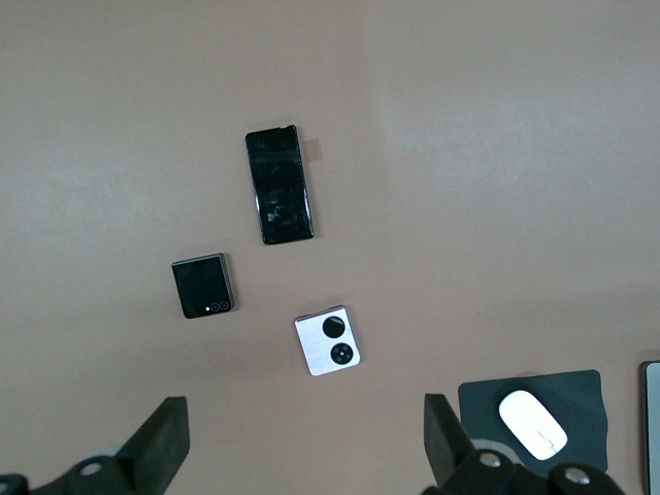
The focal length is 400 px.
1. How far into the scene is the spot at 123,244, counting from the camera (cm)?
57.7 cm.
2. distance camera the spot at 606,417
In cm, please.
58.4 cm.
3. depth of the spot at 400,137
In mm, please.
554 mm.
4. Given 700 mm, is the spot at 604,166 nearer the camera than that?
Yep.
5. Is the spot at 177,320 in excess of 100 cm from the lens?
Nope.
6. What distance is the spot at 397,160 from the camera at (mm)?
557 mm.
